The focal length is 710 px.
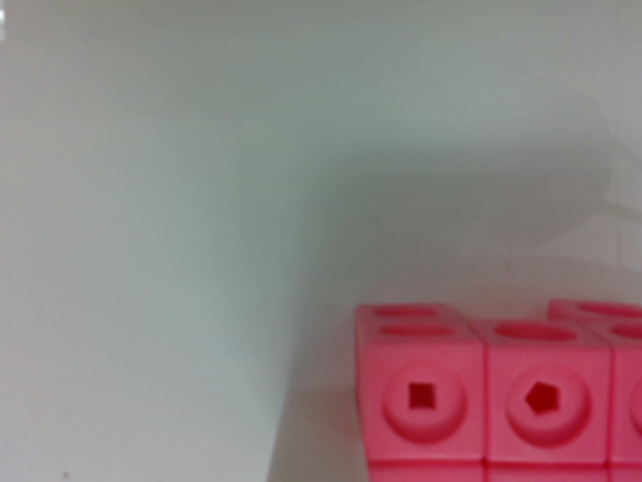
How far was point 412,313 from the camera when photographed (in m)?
0.141

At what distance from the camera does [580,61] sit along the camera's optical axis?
0.478 ft

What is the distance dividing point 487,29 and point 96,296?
0.097 meters

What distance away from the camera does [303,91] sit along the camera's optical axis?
0.477ft

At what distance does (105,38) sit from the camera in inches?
5.67

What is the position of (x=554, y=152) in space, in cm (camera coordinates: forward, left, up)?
(14.7, -4.9, 1.8)

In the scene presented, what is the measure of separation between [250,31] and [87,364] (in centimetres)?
7.5

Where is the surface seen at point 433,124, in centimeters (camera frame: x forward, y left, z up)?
(14.6, -2.3, 2.4)

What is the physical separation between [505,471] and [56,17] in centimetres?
11.9

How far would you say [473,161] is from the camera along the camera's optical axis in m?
0.147

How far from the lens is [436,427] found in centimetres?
11.3

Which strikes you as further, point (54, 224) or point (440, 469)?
point (54, 224)

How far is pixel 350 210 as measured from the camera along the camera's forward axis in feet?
0.483

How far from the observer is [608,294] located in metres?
0.149

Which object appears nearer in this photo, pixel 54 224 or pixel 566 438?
pixel 566 438

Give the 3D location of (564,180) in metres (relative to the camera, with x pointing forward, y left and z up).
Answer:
(0.147, -0.051, 0.013)

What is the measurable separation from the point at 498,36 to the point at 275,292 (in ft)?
0.229

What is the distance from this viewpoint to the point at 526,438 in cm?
11.4

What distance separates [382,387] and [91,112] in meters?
0.081
